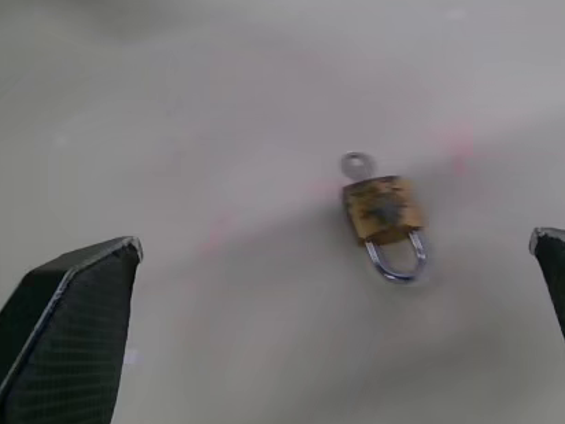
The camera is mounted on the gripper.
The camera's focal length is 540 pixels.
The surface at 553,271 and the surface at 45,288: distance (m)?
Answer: roughly 0.084 m
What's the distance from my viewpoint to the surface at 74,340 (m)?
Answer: About 0.072 m.
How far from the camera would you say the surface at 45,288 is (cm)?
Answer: Estimated at 7.2 cm.
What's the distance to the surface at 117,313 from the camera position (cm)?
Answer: Roughly 9.0 cm from the viewpoint.
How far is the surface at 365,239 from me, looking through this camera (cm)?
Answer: About 18.4 cm.
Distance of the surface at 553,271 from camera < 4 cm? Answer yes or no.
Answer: No
